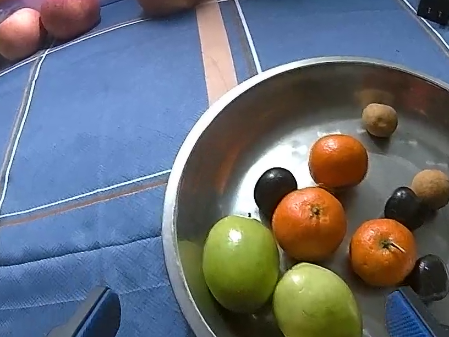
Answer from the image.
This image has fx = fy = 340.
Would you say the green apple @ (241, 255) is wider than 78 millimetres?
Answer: No.
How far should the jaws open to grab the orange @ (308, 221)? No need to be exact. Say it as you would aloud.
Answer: Thirty-eight millimetres.
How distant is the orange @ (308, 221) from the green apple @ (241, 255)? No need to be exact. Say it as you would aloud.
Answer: Thirty-seven millimetres.
